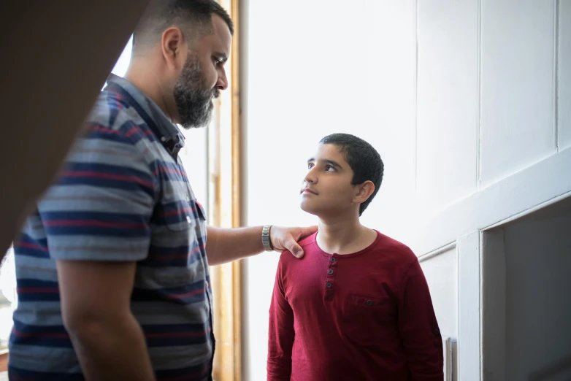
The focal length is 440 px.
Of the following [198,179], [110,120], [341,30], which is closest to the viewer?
[110,120]

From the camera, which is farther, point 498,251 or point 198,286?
point 498,251

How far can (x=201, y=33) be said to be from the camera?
865 millimetres

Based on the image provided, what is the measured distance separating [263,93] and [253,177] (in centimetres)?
35

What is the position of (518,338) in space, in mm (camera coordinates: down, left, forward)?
(424, -668, 1253)

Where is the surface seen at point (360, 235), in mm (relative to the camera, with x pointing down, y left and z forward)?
(117, -195, 1142)

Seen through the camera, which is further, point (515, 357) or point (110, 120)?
point (515, 357)

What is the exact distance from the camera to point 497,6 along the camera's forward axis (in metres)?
1.19

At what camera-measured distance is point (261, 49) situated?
1842mm

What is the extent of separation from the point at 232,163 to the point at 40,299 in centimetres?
123

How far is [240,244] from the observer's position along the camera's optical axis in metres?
1.21

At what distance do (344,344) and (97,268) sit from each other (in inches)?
26.3

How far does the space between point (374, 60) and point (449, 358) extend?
96 cm

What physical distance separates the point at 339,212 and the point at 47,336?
699 mm

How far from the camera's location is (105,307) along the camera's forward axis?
581mm

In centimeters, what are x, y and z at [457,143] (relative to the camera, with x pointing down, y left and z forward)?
(-13, -49, 125)

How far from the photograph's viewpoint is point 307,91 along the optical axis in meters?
1.69

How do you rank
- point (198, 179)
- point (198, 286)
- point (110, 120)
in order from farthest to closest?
point (198, 179)
point (198, 286)
point (110, 120)

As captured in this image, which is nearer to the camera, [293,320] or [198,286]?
[198,286]

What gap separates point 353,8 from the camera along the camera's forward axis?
1544 millimetres

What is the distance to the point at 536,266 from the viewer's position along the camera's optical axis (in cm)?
128

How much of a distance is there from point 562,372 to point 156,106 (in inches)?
56.9

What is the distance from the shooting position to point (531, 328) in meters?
1.29
